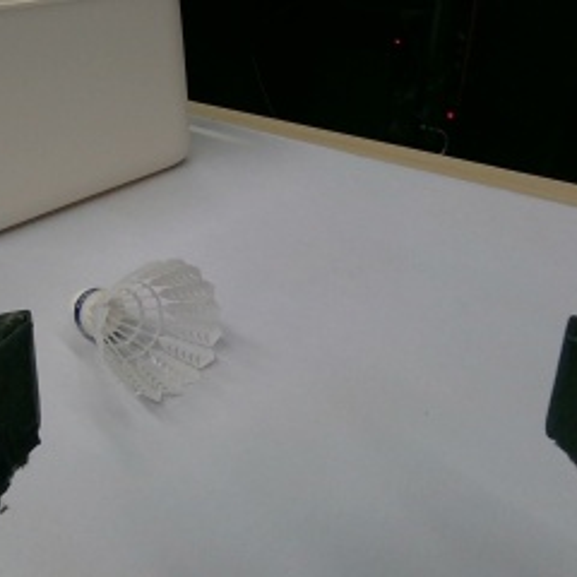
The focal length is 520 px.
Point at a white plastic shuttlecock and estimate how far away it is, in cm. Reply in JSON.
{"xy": [150, 318], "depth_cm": 26.9}
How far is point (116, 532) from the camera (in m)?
0.189
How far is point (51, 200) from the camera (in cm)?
40.4
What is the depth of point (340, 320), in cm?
28.5
